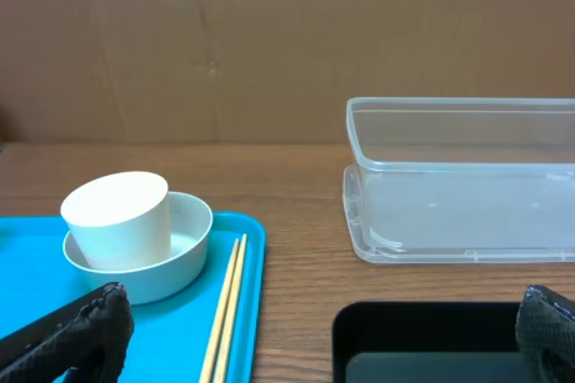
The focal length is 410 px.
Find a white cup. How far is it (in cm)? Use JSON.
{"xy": [114, 210], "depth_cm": 31.3}
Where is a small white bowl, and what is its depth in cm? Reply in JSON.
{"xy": [153, 282], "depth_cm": 32.0}
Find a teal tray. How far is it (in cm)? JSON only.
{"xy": [24, 282], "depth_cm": 35.6}
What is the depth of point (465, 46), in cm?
57.7
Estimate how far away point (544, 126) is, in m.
0.512
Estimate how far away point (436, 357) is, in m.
0.284
